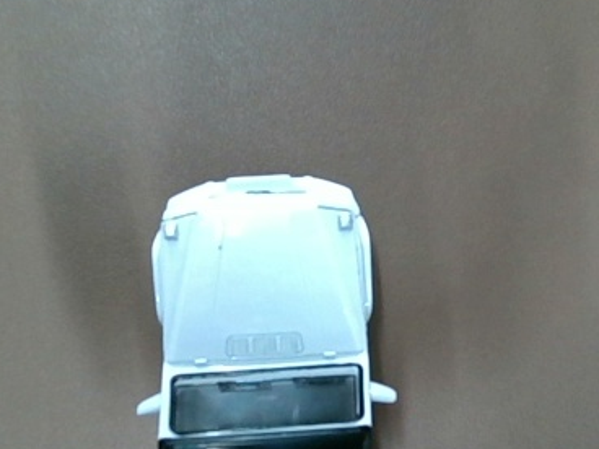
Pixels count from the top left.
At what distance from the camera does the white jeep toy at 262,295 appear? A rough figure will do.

Depth: 14 centimetres.

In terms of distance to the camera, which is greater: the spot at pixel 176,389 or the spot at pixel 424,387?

The spot at pixel 424,387 is deeper.

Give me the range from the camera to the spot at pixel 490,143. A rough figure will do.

17 centimetres, roughly.

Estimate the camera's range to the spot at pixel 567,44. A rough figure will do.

Around 17 centimetres.

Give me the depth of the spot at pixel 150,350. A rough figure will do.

About 17 centimetres.

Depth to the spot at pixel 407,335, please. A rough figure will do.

Around 17 centimetres.

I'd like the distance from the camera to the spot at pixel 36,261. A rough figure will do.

The camera is 17 centimetres from the spot at pixel 36,261.

